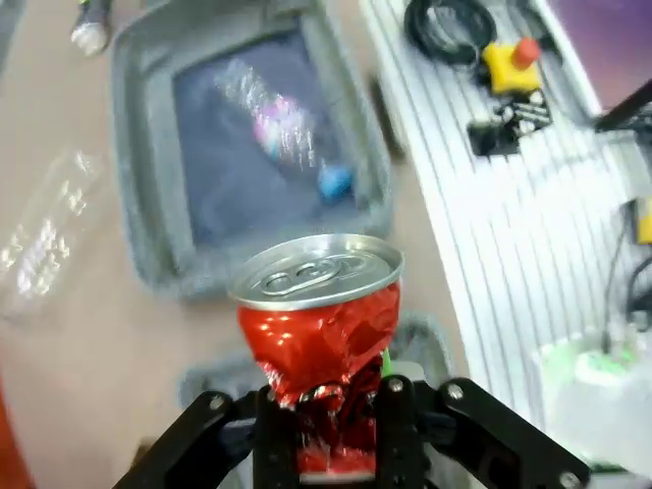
Give the 3D distance separating pixel (21, 342) and pixel (82, 179).
23 centimetres.

How far does pixel (274, 268) sit from pixel (619, 71)?
67 centimetres.

Which one is more distant from the lens: pixel (512, 199) or pixel (21, 342)?
Pixel (512, 199).

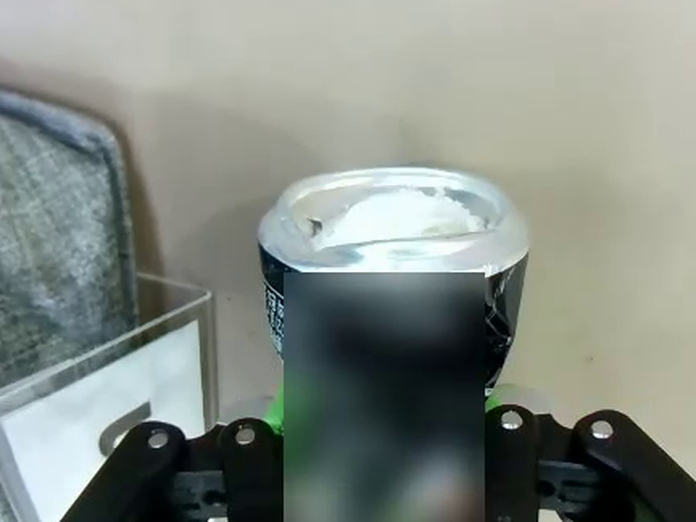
Give the 3D distance separating pixel (468, 74) and pixel (447, 360).
8 centimetres.

How far does pixel (450, 347) sit from pixel (695, 47)?
10 centimetres.

